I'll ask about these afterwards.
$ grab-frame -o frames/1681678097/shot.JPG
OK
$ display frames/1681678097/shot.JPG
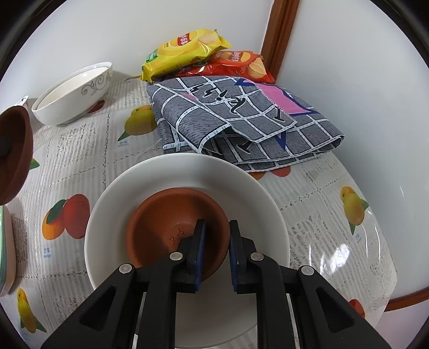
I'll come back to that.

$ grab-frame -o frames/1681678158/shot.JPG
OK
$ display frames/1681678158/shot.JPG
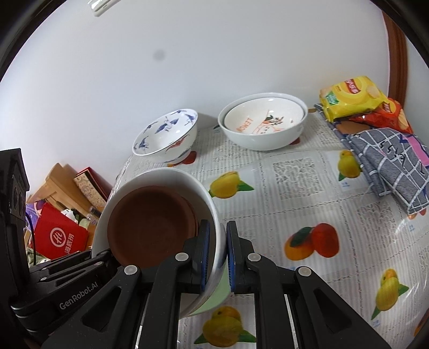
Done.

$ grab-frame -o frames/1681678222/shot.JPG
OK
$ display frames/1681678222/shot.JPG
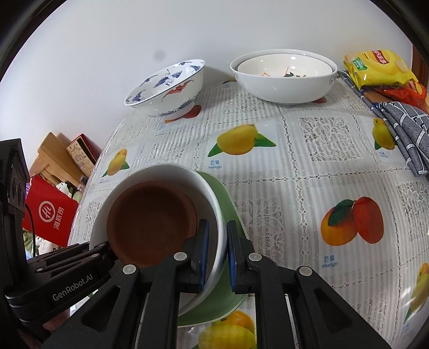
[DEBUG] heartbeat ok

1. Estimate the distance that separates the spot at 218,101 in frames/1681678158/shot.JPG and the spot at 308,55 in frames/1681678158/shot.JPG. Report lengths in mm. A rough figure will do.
285 millimeters
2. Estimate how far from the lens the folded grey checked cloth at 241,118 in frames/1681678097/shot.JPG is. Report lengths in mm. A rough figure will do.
198 millimeters
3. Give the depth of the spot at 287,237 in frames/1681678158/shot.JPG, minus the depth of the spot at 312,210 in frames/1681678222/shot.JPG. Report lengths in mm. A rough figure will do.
66 millimeters
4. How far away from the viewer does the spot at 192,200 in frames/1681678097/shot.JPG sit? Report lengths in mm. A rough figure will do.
117 millimeters
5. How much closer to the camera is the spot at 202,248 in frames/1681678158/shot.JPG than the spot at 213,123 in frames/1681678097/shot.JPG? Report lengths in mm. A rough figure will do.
40 millimeters
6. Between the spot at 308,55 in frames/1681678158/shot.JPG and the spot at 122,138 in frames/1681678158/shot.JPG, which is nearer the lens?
the spot at 308,55 in frames/1681678158/shot.JPG
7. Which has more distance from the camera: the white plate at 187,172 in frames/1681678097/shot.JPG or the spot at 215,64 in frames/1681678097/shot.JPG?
the spot at 215,64 in frames/1681678097/shot.JPG
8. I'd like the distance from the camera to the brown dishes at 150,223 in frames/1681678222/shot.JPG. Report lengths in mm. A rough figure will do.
123 millimeters
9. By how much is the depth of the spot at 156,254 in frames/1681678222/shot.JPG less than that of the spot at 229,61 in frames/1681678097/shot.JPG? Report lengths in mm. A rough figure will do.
157 millimeters
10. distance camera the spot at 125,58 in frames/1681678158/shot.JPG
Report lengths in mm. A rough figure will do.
289 millimeters
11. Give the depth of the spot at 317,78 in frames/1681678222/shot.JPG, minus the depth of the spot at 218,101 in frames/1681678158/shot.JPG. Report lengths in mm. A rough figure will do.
-249 millimeters
